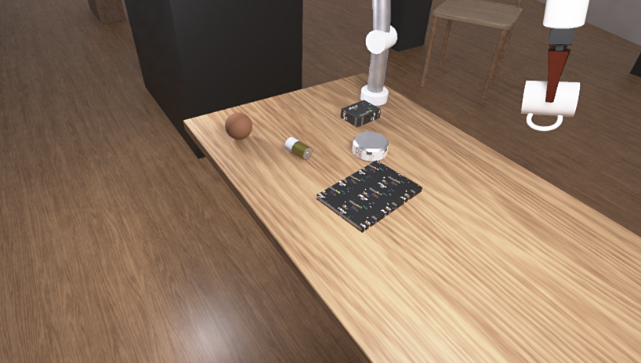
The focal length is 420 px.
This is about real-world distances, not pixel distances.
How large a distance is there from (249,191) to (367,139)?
313 millimetres

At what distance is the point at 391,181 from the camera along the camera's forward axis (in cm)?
91.8

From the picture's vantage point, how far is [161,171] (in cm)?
191.0

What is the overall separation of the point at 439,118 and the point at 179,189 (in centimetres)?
116.2

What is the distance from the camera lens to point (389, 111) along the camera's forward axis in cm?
118.6

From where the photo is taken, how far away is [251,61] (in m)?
1.87

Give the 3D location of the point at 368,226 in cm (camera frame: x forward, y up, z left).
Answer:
(81.3, -8.7, -9.4)

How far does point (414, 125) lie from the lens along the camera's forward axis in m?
1.13

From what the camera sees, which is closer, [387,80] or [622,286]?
[622,286]

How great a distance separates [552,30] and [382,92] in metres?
0.46

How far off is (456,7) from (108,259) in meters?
2.27

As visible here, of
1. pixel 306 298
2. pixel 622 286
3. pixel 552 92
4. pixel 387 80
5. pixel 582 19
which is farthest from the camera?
pixel 387 80

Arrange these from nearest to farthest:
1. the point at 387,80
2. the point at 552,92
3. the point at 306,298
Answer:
the point at 552,92, the point at 306,298, the point at 387,80

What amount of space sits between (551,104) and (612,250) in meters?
0.32

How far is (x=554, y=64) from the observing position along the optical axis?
85.8cm

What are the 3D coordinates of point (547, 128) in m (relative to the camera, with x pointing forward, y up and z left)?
(0.942, 0.119, -0.507)

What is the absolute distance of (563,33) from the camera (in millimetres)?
839

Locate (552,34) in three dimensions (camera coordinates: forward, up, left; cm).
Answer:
(84.9, 29.6, -46.6)

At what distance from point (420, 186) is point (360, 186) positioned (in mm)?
131

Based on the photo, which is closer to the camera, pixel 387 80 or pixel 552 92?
pixel 552 92

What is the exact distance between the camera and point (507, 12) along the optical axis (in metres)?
2.46

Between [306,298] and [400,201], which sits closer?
[400,201]

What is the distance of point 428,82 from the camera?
9.000ft
